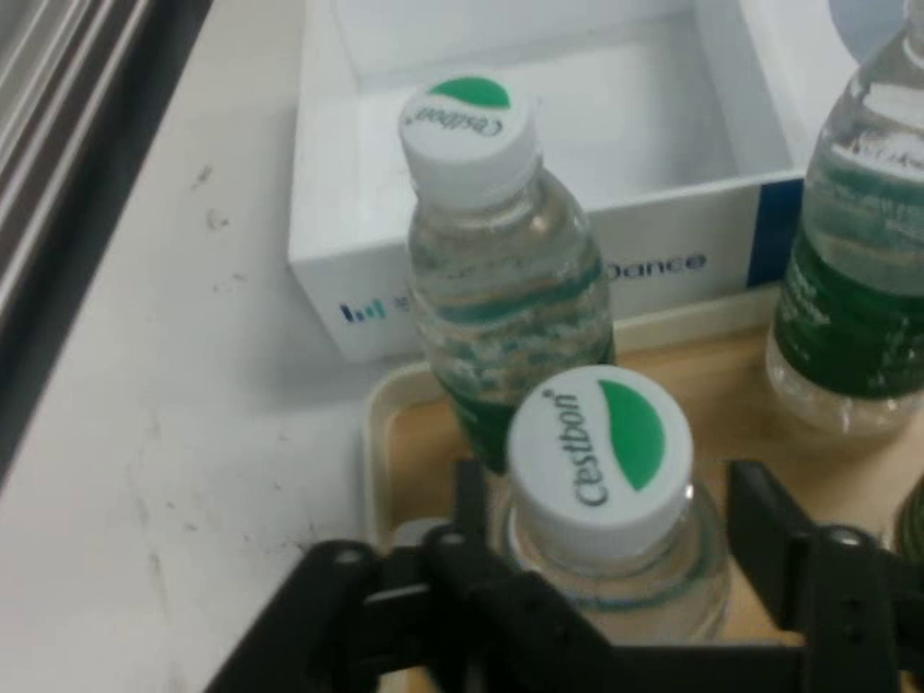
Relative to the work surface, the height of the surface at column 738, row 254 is 3.6 cm.
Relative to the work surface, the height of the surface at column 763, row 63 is 7.6 cm.
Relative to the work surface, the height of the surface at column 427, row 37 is 1.9 cm.
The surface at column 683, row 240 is 5.0 cm above the work surface.
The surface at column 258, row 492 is 0.0 cm above the work surface.
